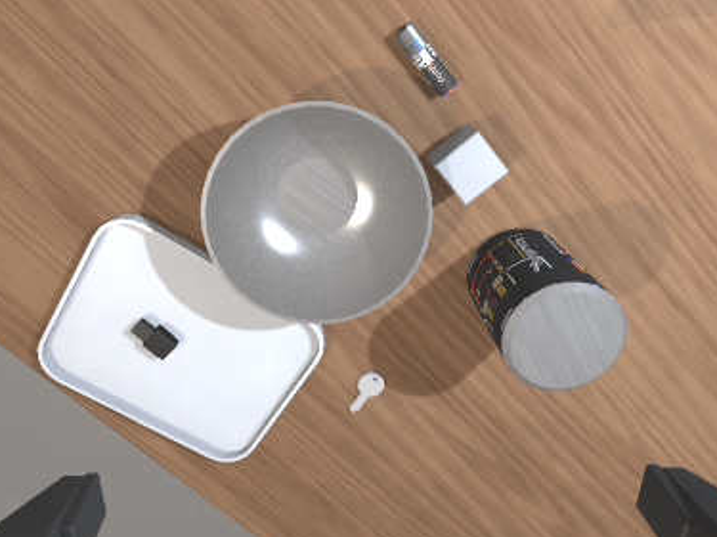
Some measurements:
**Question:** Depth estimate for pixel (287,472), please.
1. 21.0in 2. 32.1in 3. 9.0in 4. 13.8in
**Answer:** 1. 21.0in

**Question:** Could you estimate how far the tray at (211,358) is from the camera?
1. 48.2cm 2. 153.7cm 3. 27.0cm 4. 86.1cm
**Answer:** 1. 48.2cm

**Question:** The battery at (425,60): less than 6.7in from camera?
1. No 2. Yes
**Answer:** 1. No

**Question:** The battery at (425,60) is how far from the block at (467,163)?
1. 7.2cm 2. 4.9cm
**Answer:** 1. 7.2cm

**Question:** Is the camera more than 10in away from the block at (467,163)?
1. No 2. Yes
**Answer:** 2. Yes

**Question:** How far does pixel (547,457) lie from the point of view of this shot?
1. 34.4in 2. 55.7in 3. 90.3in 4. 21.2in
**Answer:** 4. 21.2in

